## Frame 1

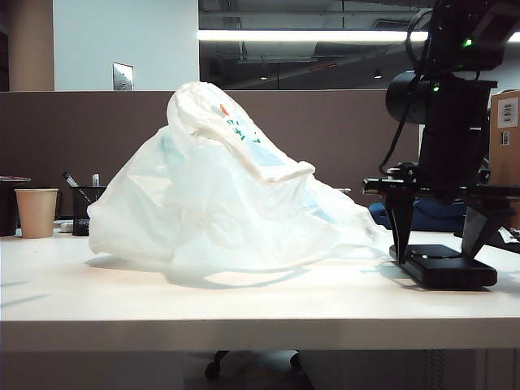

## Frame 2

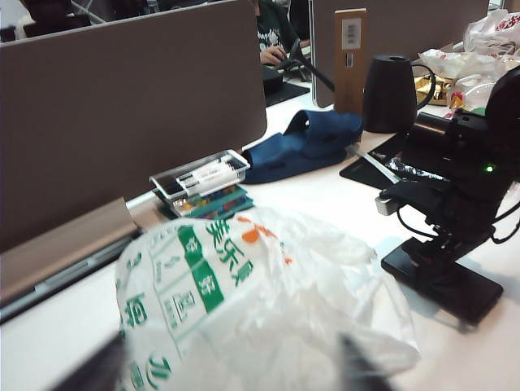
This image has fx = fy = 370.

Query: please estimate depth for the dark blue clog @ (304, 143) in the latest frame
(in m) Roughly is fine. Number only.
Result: 0.79
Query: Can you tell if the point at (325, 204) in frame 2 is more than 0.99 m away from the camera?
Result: no
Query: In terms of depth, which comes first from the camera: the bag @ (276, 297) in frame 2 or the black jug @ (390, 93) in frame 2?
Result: bag
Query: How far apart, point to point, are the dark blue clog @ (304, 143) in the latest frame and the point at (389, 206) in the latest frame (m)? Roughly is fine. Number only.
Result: 0.34
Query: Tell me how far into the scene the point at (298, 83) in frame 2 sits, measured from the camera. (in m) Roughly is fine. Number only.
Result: 1.41
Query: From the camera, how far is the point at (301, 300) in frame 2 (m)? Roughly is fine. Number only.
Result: 0.25
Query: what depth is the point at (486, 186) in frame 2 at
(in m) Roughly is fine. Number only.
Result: 0.38
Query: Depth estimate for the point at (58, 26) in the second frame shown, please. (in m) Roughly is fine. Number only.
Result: 2.74
